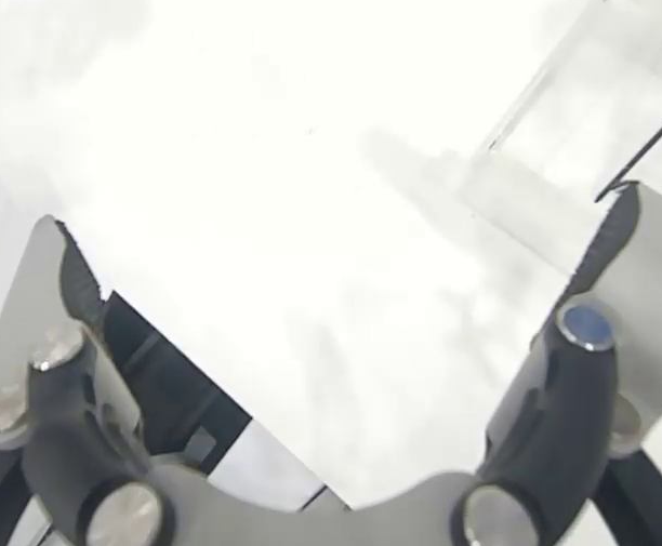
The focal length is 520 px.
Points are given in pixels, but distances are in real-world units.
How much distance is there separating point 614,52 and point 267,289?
208 mm

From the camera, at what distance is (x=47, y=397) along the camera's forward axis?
0.077 meters

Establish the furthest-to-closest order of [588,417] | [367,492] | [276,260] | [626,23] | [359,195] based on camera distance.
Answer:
[367,492] > [276,260] > [359,195] > [626,23] > [588,417]

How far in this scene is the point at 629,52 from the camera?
18.4cm

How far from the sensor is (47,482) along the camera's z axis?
0.070 m

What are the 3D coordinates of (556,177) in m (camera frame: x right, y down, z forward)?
(0.102, -0.044, 0.211)

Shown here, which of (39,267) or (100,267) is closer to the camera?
(39,267)

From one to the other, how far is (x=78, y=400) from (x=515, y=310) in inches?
8.10

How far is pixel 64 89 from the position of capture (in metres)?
0.306

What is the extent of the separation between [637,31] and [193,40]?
0.218 meters

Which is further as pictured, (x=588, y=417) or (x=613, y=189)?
(x=613, y=189)

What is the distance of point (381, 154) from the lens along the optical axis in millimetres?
238

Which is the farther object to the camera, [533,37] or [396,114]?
[396,114]

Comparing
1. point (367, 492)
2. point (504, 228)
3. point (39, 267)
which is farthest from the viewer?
point (367, 492)

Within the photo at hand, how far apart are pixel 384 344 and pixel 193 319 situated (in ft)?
0.417

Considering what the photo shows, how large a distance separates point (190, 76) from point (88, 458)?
246 mm

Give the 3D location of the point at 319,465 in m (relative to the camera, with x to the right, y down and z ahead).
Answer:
(-0.004, 0.111, 0.316)

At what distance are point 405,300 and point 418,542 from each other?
0.200 m

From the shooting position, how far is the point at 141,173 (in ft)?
0.991

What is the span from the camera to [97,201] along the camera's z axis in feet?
1.064

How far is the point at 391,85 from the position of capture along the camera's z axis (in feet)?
0.738

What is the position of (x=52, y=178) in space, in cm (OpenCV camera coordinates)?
(-19.4, -7.0, 33.4)

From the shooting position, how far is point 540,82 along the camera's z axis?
0.655 ft
